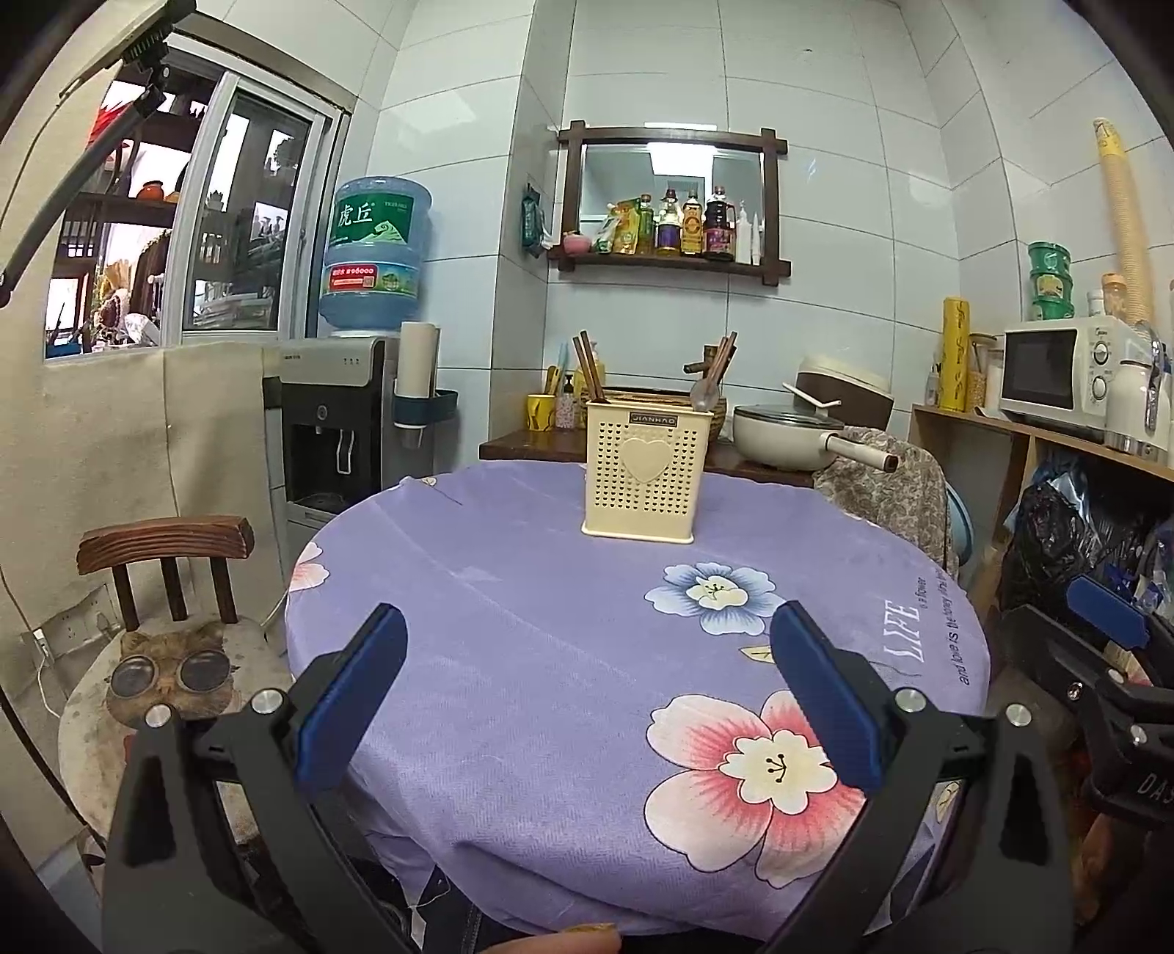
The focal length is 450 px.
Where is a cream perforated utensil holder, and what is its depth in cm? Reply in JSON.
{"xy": [646, 452], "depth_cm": 49.9}
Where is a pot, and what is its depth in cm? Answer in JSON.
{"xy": [776, 435], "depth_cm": 93.1}
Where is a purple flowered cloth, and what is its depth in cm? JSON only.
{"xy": [588, 737], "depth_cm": 21.8}
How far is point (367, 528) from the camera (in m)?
0.48
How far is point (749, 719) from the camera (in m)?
0.23
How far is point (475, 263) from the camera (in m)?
1.05
